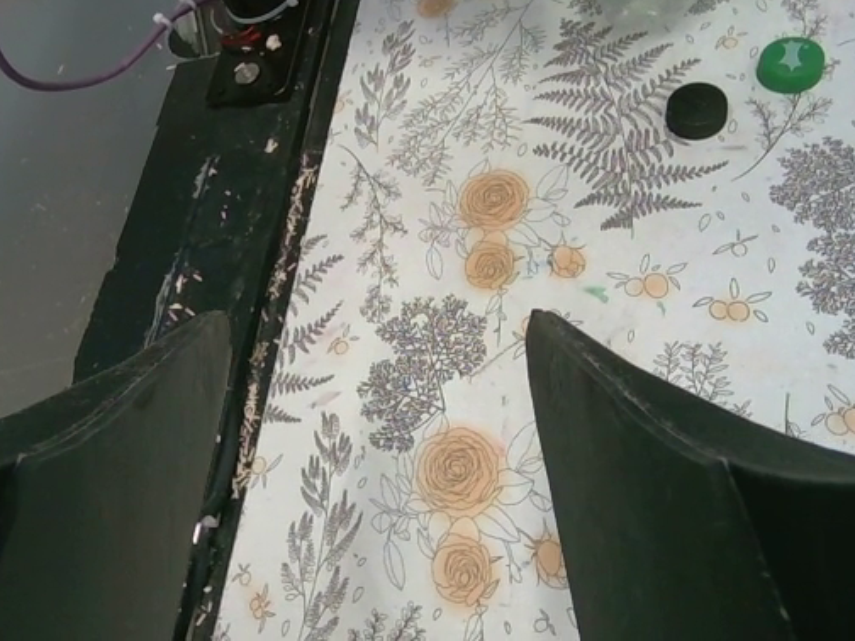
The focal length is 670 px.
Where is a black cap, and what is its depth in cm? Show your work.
Pixel: (698, 107)
Edges: (696, 83), (696, 139)
Apparent size = 139 - 83 = 56 px
True size: about 3.0 cm
Distance = focal length * true size / apparent size = 670 * 3.0 / 56 = 35.9 cm
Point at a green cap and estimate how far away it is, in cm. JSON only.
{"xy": [793, 63], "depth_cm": 33.5}
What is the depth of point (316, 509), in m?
0.318
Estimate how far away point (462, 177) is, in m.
0.385
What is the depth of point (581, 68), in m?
0.396
